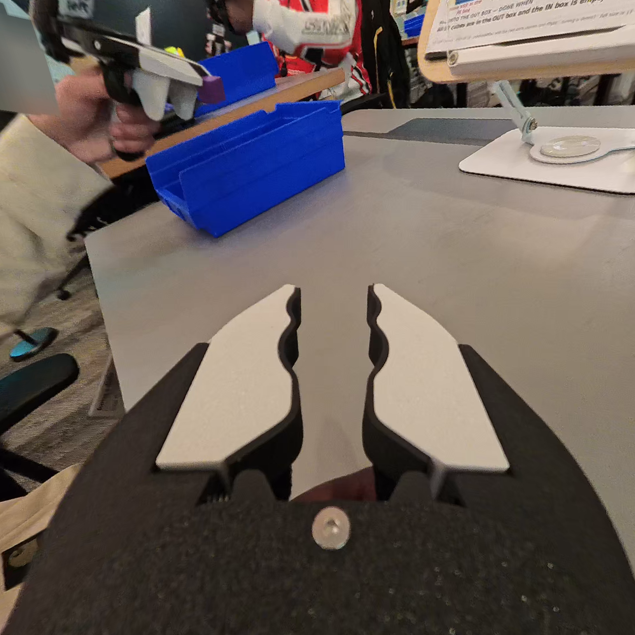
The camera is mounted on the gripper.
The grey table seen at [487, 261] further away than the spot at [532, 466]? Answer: yes
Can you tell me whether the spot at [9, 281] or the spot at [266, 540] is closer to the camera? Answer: the spot at [266, 540]
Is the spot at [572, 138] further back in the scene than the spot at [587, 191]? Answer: yes
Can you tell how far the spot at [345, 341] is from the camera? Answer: 0.262 m
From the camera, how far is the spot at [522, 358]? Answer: 0.205 m
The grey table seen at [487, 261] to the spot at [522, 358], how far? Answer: 0.114 m
